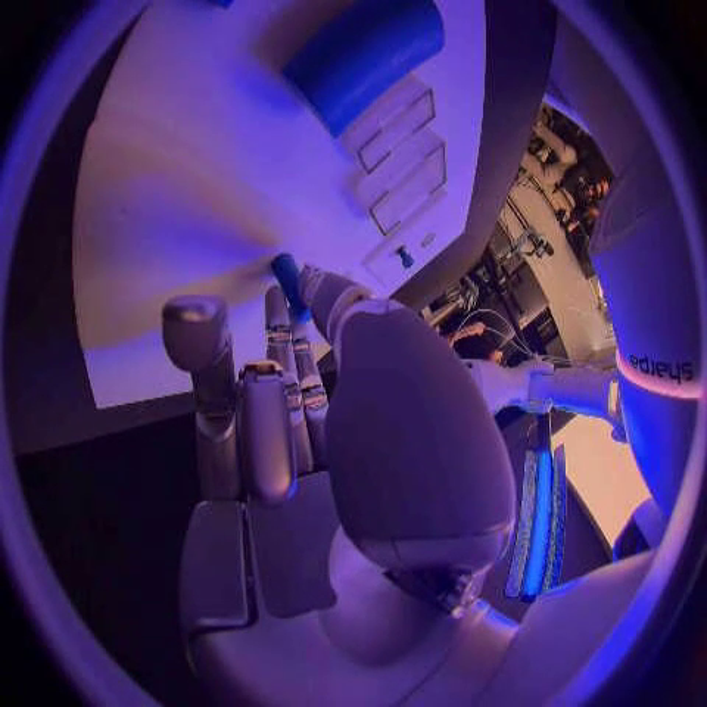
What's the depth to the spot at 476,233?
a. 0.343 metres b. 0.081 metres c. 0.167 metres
a.
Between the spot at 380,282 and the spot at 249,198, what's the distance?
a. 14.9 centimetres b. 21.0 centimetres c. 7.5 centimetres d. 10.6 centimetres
b.
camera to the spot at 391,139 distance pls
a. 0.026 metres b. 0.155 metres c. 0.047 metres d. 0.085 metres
d.
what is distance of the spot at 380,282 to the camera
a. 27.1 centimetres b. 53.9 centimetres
a.
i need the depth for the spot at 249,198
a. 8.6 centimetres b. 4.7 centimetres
a.
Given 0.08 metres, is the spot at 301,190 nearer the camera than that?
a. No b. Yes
a.
